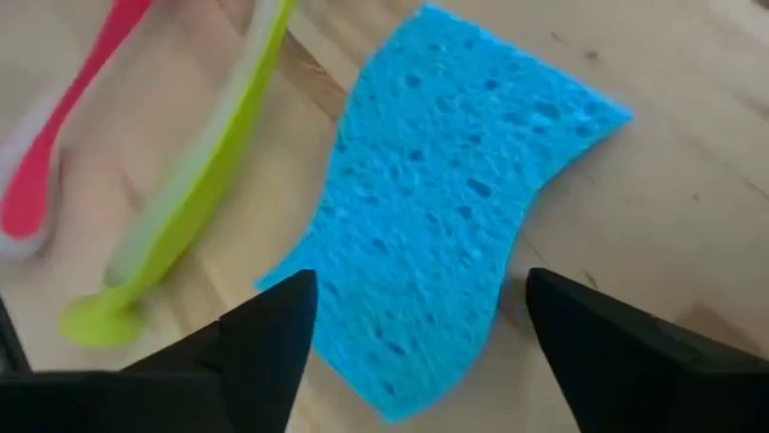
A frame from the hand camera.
The gripper should point straight at the sponge seen at (469, 122). How far must it move in each in-plane direction (inches)? That's 0.4 inches right and 1.7 inches up.
Depth reading at the sponge seen at (469, 122) (inches)? 4.0 inches from the camera.
Would you need to slide right to line up with the red brush handle seen at (25, 199)? Return a boolean. false
How far away does the red brush handle seen at (25, 199) sit from the point where this was shot (inches)? Estimated at 7.2 inches.
